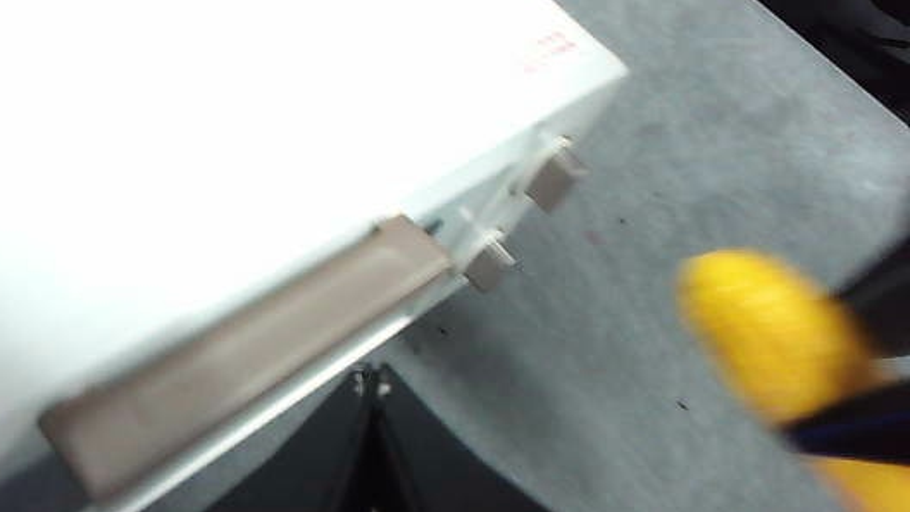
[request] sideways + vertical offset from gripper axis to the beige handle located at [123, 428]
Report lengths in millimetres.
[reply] 65 mm to the left; 47 mm down.
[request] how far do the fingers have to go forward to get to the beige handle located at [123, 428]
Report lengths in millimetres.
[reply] Approximately 66 mm.
